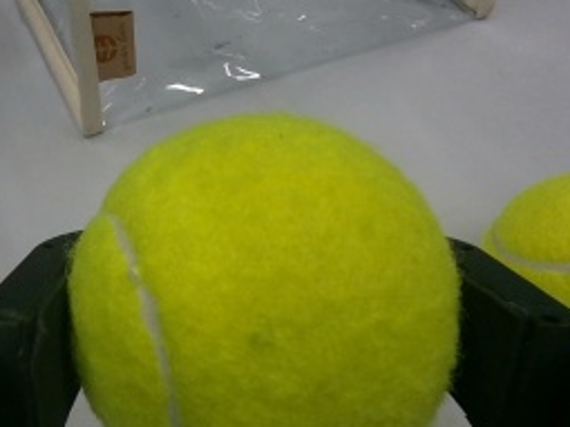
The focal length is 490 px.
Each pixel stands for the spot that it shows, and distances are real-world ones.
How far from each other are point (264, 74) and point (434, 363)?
221 millimetres

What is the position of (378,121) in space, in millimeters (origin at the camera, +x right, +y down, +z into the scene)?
(46, -46, 256)

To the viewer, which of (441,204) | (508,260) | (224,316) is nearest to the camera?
(224,316)

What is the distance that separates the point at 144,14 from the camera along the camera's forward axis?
0.283 meters

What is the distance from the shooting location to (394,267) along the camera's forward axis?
63 millimetres

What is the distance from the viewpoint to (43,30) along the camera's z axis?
257mm

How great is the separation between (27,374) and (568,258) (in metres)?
0.150

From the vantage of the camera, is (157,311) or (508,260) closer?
(157,311)

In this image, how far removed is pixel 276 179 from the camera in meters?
0.063

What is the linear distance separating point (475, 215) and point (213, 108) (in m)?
0.132

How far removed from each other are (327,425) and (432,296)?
2.2cm

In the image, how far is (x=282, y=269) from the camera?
0.058 meters

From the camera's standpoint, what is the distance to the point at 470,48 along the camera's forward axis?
0.983 feet

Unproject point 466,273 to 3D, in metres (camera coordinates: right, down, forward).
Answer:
(0.030, 0.010, 0.086)

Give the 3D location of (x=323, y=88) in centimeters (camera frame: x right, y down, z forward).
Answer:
(1.9, -6.6, 26.4)

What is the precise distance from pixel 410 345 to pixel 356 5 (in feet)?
0.947

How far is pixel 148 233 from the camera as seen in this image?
0.202 ft

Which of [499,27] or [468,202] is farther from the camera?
[499,27]

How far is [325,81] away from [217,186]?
21.8cm

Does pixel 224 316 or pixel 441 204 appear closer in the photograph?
pixel 224 316

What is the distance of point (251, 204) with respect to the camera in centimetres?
6.1

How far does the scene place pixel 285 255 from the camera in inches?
2.28

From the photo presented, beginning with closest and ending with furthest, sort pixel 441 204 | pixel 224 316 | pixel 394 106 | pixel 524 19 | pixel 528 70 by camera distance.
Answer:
pixel 224 316 → pixel 441 204 → pixel 394 106 → pixel 528 70 → pixel 524 19
